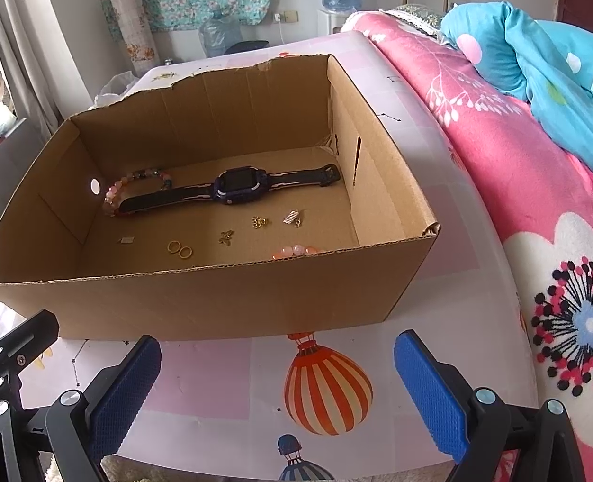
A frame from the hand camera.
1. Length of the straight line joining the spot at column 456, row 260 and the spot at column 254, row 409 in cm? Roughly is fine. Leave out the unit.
20
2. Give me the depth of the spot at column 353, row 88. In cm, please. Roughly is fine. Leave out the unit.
18
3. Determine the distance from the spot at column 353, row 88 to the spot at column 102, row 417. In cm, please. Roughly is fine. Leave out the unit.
22
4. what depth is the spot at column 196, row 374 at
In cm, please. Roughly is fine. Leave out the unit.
19
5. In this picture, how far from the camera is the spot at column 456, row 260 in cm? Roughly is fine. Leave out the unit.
22
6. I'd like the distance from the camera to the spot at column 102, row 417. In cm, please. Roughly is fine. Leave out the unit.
6
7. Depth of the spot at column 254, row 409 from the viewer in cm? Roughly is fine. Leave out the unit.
17
